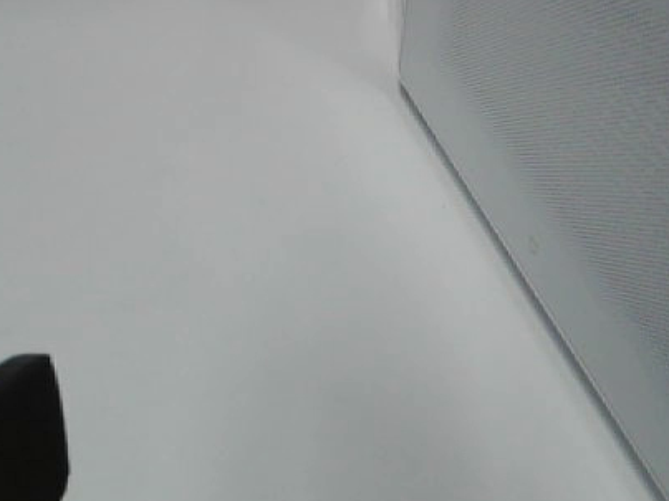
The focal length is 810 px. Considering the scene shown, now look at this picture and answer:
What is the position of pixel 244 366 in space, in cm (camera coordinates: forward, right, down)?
(42.1, -4.5, 5.8)

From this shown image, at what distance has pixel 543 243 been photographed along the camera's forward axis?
43.2 centimetres

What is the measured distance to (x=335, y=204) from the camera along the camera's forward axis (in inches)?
19.35

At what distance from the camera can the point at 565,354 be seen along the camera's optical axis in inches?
16.72

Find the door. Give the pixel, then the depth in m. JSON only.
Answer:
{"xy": [616, 186], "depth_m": 0.348}

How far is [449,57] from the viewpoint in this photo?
0.48 m

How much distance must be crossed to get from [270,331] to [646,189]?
8.03 inches

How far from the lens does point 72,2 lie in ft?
2.04

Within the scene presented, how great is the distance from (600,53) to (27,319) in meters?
0.31

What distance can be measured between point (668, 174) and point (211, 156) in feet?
0.96

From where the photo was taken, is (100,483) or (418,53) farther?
(418,53)

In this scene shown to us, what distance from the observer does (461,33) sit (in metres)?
0.46

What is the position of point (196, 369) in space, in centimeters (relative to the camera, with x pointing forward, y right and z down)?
(42.0, -6.8, 5.9)

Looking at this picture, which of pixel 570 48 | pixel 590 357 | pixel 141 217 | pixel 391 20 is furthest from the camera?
pixel 391 20

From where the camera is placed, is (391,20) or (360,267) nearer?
(360,267)

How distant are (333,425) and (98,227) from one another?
0.18m

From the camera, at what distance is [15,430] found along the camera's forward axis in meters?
0.11

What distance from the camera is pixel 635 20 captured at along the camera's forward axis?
307 mm
